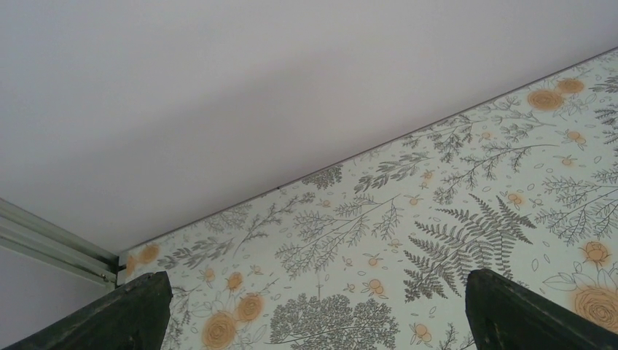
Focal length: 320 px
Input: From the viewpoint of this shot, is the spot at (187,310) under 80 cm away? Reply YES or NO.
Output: YES.
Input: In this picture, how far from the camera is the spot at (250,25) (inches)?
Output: The spot at (250,25) sits about 11.3 in away.
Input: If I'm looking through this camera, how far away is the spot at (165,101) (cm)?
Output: Estimated at 31.6 cm.
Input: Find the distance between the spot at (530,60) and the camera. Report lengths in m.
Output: About 0.414 m.
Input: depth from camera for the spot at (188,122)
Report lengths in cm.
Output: Roughly 34.1 cm from the viewpoint.
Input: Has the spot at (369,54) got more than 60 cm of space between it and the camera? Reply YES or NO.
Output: NO.
